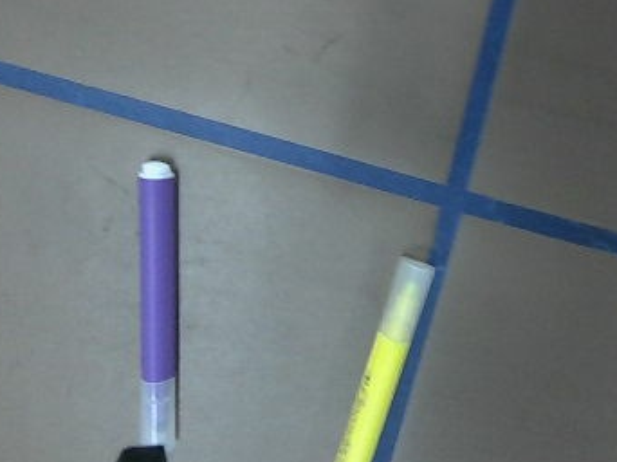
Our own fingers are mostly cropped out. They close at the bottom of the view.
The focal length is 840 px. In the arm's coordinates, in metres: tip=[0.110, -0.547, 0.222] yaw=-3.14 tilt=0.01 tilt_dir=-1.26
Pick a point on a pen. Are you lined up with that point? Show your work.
Pen: at (414, 275)
Going straight down, the gripper lands at: (386, 238)
Gap right in the picture ≈ 0.011 m
Gap up in the picture ≈ -0.015 m
Picture right, in the arm's axes = (cos(yaw), sin(yaw)) = (cos(-3.14), sin(-3.14)) = (-1.000, -0.002)
Picture up, in the arm's axes = (-sin(yaw), cos(yaw)) = (0.002, -1.000)
Move = gap right * picture right + gap up * picture up = 0.011 * (-1.000, -0.002) + (-0.015) * (0.002, -1.000) = (-0.011, 0.015) m
New position = tip + move = (0.110, -0.547) + (-0.011, 0.015) = (0.099, -0.532) m
Distance to move = sqrt((-0.011)^2 + 0.015^2) = 0.019 m
Lined up (within 0.02 m)? 0.019 < 0.02, so yes
